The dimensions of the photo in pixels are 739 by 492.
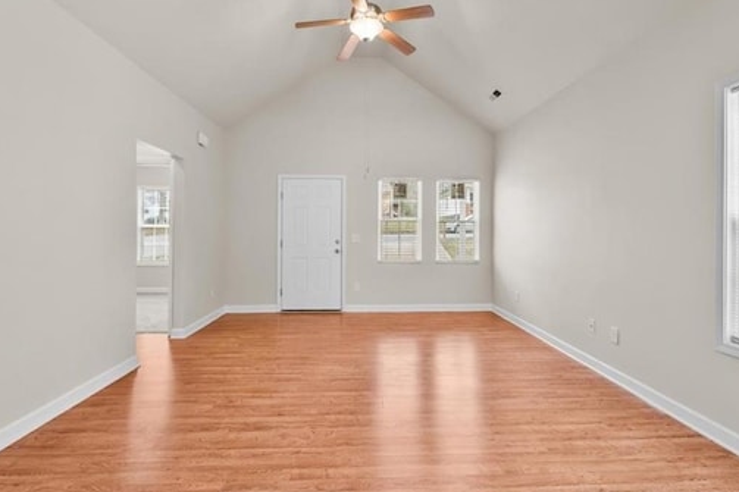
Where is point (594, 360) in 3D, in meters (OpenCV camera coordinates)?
(1.96, 0.99, 3.72)

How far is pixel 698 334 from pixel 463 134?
431cm

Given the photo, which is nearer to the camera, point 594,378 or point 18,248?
point 18,248

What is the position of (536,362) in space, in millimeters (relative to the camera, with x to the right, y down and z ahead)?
(1549, 1065, 3954)

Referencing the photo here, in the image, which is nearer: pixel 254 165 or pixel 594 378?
pixel 594 378

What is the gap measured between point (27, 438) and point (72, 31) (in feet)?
8.42

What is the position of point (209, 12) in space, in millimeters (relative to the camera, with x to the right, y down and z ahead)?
(-1319, -1930, 3412)

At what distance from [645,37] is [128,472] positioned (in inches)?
166

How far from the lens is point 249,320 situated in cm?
573

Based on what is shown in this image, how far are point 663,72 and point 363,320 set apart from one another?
4.17m

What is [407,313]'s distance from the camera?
6.16 metres

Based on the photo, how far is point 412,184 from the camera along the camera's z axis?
20.7 feet

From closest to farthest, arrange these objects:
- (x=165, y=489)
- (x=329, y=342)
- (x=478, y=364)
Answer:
(x=165, y=489), (x=478, y=364), (x=329, y=342)

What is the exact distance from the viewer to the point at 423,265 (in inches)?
248

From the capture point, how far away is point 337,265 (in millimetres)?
6267

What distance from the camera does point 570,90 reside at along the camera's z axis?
4030mm

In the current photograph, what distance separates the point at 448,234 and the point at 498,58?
2.73m

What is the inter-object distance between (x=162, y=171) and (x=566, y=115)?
6.83 meters

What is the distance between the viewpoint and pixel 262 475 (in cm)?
216

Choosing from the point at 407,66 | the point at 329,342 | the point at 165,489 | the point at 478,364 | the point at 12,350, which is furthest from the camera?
the point at 407,66

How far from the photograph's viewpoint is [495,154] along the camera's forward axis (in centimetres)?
621

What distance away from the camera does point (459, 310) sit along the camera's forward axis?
6288 mm
